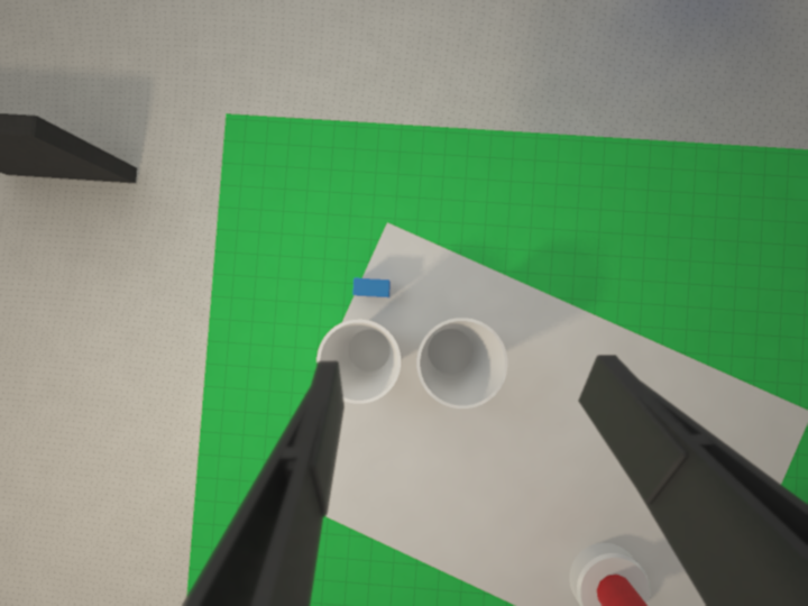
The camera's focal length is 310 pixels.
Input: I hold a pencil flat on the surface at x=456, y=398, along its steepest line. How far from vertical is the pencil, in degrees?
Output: 9
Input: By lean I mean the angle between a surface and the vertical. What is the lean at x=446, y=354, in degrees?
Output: 90
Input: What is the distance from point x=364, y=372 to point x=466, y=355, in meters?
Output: 0.133
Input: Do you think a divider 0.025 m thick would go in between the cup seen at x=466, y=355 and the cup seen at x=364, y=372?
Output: no
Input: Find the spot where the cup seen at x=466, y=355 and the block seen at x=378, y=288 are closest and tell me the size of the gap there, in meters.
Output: 0.067
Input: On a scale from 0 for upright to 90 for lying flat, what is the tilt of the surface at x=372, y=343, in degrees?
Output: 90
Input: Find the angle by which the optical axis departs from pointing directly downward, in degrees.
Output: 1
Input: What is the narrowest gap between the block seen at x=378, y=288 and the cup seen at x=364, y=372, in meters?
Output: 0.035
